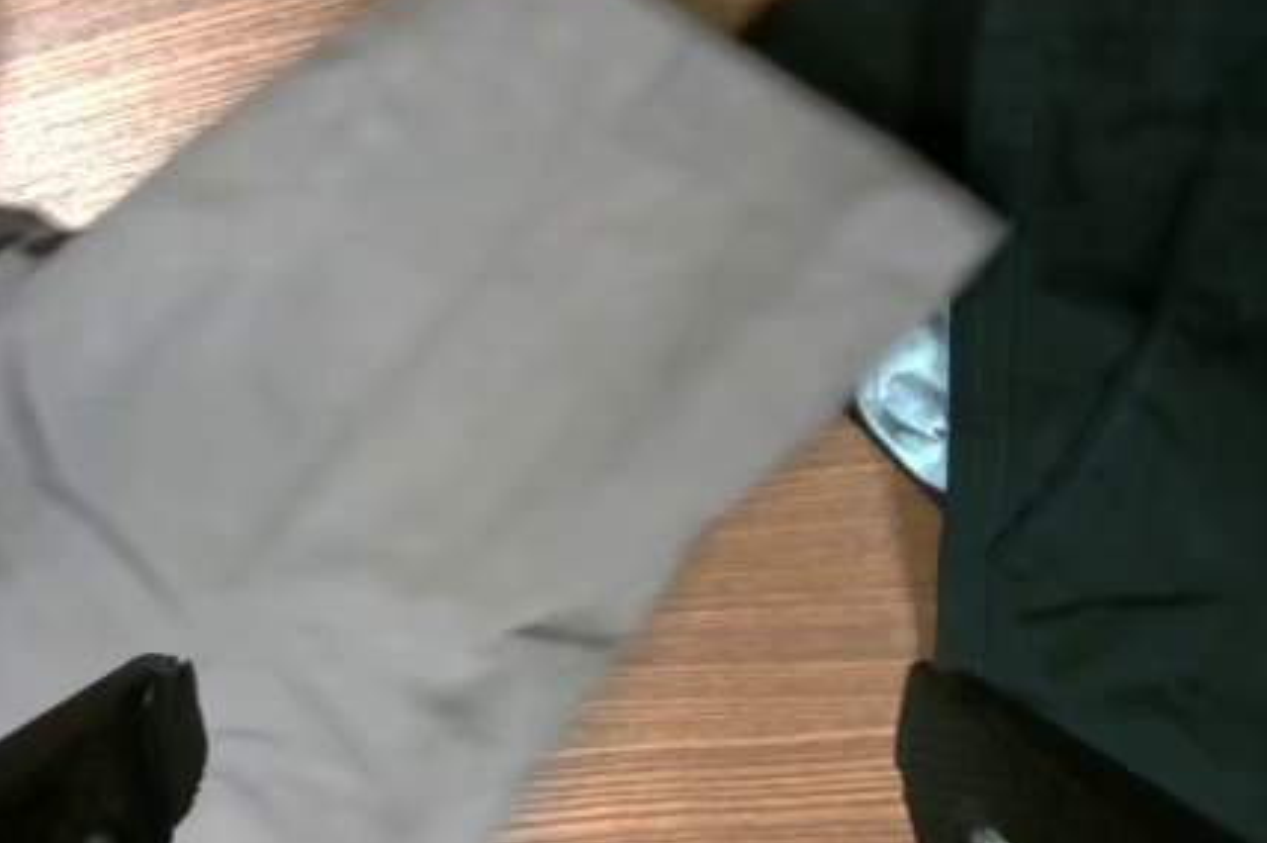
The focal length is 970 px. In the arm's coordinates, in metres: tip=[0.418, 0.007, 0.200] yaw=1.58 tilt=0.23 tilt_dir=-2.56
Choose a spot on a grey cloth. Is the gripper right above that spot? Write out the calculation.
Grey cloth: at (330, 443)
Spot straight below the gripper: (636, 319)
Error right in the image ≈ -0.097 m
Error up in the image ≈ -0.044 m
Image right, in the arm's axes = (cos(yaw), sin(yaw)) = (cos(1.58), sin(1.58)) = (-0.009, 1.000)
Image up, in the arm's axes = (-sin(yaw), cos(yaw)) = (-1.000, -0.009)
Move = error right × image right + error up × image up = -0.097 × (-0.009, 1.000) + (-0.044) × (-1.000, -0.009) = (0.045, -0.097) m
New position = tip + move = (0.418, 0.007) + (0.045, -0.097) = (0.463, -0.090) m
Distance to move = √(0.045² + (-0.097)²) = 0.107 m
Lined up (within 0.02 m)? 0.107 ≥ 0.02, so no
